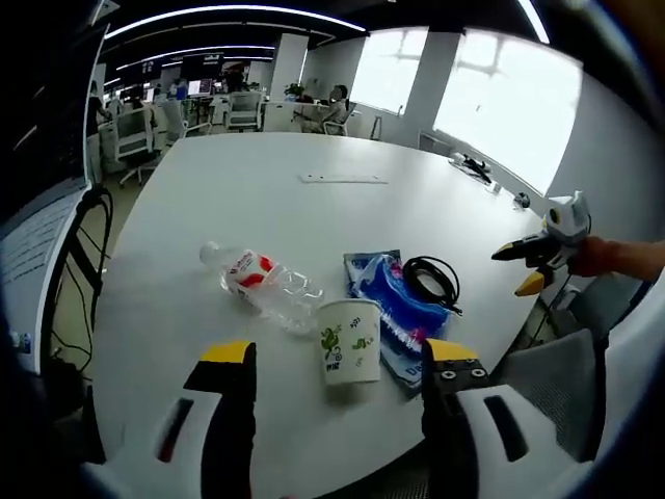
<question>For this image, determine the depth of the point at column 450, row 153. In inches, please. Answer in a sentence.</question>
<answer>Relative to the camera, the point at column 450, row 153 sits at a depth of 91.1 inches.</answer>
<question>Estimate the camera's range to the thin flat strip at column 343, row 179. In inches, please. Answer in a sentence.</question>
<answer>The thin flat strip at column 343, row 179 has a depth from the camera of 24.0 inches.</answer>
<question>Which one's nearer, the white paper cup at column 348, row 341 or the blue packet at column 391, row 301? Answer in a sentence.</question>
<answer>Of the two, the white paper cup at column 348, row 341 and the blue packet at column 391, row 301, the one nearest the camera is the white paper cup.</answer>
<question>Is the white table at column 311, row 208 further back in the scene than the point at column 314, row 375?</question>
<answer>yes</answer>
